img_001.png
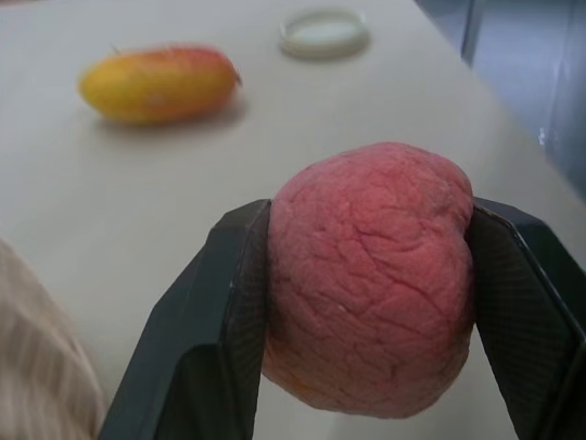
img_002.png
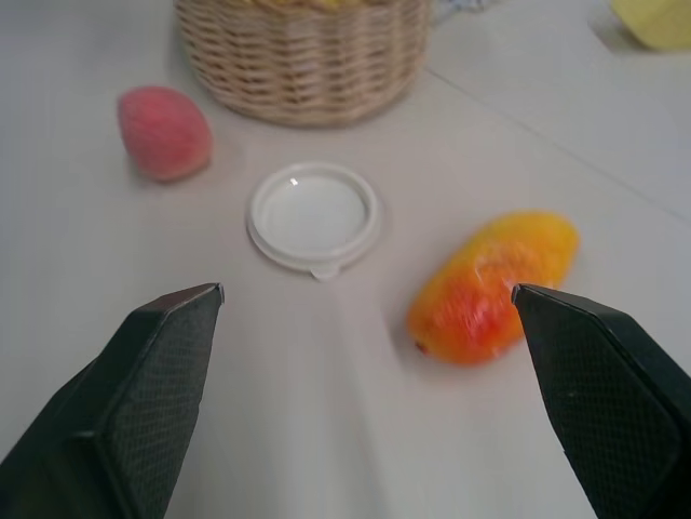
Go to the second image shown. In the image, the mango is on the right.
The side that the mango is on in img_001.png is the left.
